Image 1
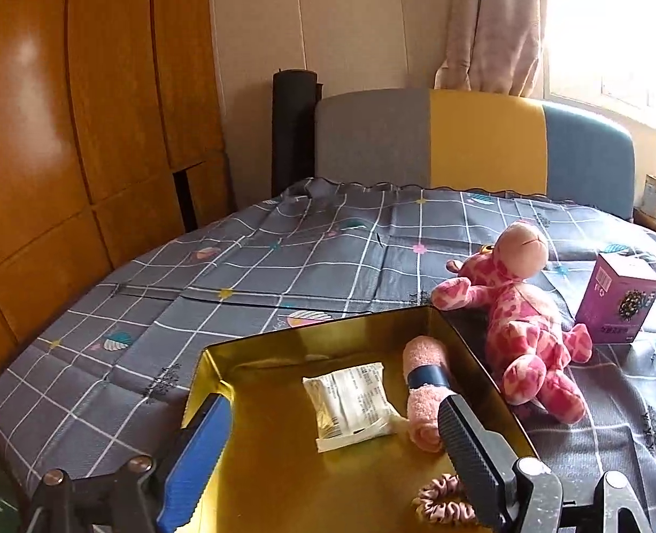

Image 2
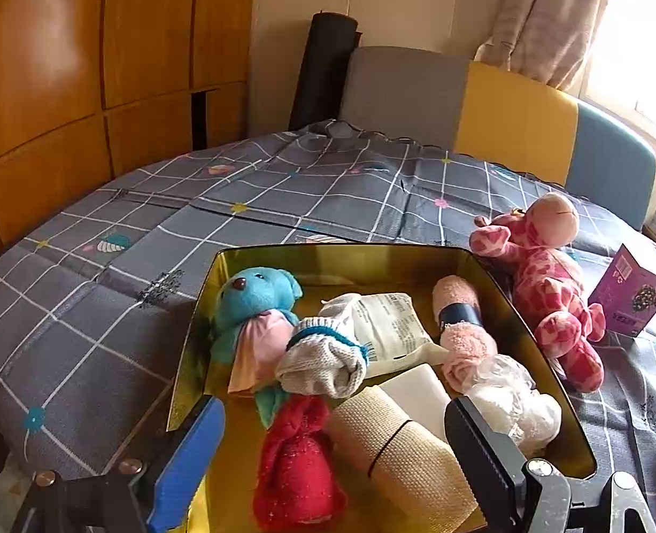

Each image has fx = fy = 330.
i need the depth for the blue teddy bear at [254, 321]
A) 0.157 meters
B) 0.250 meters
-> B
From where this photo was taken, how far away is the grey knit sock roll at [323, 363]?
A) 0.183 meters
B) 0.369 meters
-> A
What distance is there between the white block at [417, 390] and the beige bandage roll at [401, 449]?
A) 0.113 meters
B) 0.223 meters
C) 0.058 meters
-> C
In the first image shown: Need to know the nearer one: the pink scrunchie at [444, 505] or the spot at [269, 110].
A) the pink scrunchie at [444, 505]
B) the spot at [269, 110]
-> A
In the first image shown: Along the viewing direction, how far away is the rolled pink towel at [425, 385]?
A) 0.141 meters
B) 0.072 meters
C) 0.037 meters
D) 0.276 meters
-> D
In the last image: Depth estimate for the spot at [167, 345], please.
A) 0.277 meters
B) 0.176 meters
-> A
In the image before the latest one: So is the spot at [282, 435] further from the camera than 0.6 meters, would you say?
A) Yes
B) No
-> B
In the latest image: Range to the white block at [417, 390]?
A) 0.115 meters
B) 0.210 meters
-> B
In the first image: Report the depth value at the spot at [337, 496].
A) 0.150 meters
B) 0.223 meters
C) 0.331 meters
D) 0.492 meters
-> B
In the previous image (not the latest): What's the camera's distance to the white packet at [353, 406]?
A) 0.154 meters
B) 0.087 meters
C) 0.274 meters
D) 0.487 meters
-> C
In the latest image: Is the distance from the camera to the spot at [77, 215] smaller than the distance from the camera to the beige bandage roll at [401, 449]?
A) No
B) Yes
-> A
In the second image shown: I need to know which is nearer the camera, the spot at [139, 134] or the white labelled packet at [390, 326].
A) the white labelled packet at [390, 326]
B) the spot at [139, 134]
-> A
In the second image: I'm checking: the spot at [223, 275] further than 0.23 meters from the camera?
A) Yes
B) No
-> A
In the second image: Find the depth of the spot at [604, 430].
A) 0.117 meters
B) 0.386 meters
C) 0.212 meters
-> C
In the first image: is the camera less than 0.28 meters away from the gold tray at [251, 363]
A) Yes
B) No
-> B
